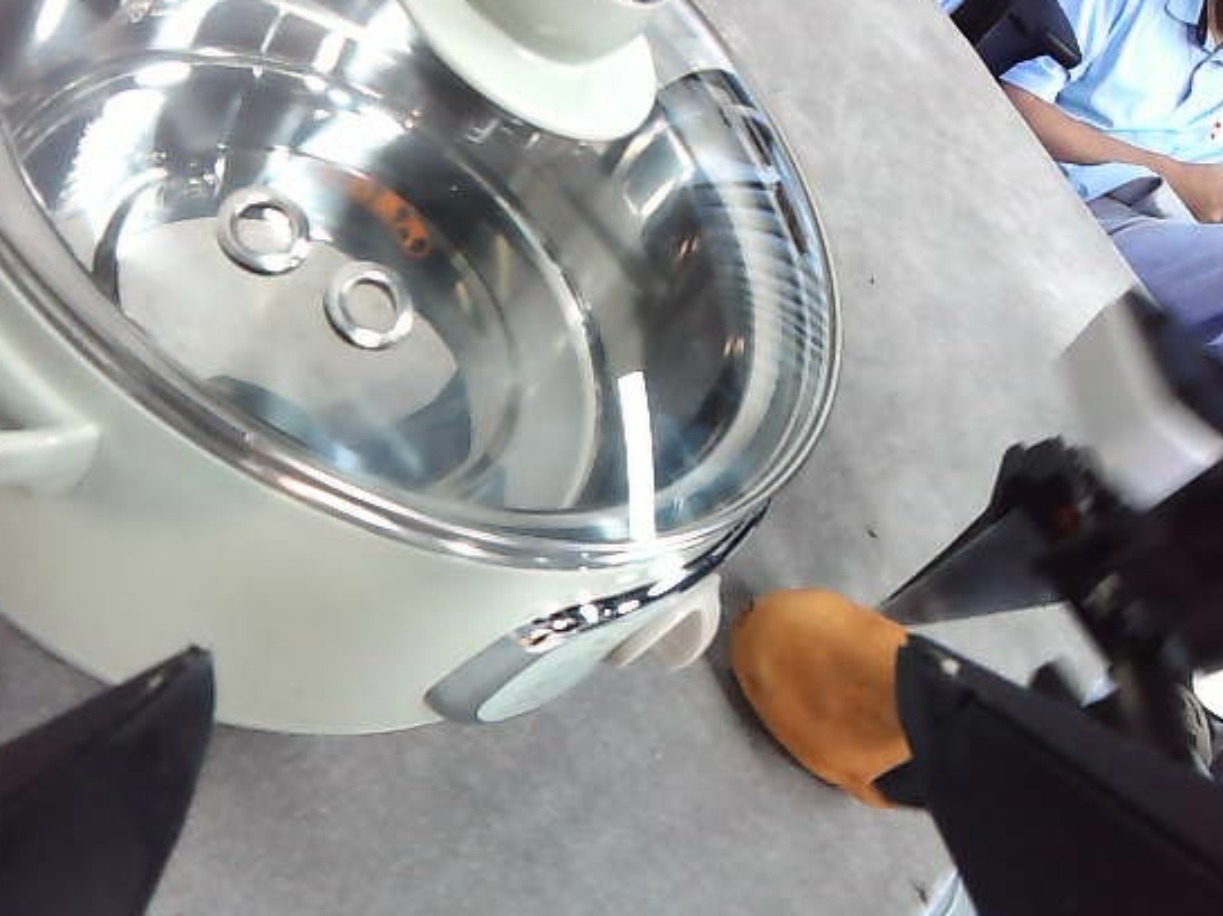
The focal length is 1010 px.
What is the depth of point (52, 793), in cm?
9.5
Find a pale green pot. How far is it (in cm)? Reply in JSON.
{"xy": [162, 581], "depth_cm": 20.9}
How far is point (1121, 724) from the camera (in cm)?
29.9
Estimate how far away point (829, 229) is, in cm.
60.8
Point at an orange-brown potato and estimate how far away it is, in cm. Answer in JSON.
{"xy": [818, 690], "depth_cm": 36.7}
